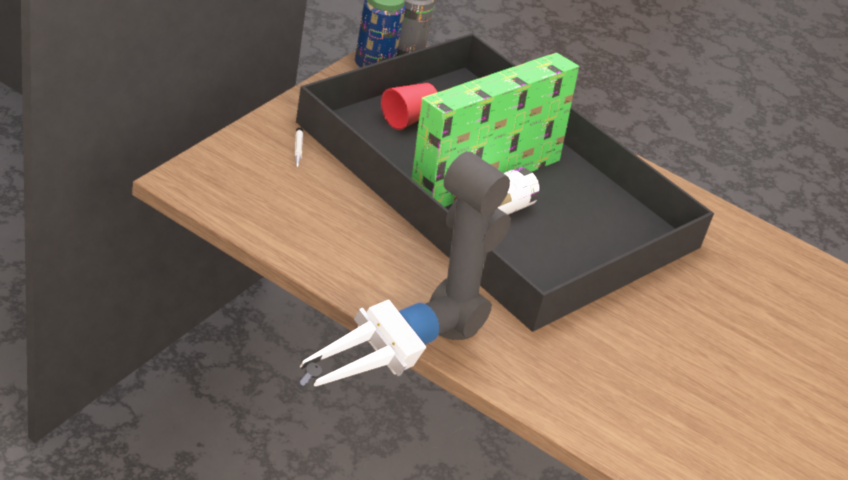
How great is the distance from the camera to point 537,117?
227.3 centimetres

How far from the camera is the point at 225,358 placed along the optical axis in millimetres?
2980

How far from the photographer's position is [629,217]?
2.30 meters

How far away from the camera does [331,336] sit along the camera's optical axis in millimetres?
3090

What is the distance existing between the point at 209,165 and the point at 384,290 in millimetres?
385

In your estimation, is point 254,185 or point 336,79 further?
point 336,79

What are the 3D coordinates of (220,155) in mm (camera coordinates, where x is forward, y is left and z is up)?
(2241, 335, 139)

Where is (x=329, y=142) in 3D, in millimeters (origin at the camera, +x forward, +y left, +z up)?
(2290, 159, 164)

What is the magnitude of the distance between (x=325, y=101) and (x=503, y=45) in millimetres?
1928

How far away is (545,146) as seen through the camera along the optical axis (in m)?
2.33

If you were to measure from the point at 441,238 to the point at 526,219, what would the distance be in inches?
7.12

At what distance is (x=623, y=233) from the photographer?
7.422 feet

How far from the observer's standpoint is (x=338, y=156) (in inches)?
89.88

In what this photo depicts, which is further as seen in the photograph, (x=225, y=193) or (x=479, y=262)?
(x=225, y=193)

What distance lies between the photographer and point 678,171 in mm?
3843

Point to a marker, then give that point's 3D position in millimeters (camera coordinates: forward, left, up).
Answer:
(298, 145), at (2279, 210, 158)

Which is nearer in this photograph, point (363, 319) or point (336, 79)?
point (363, 319)

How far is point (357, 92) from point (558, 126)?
362 millimetres

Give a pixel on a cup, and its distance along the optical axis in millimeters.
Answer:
(404, 104), 2408 millimeters
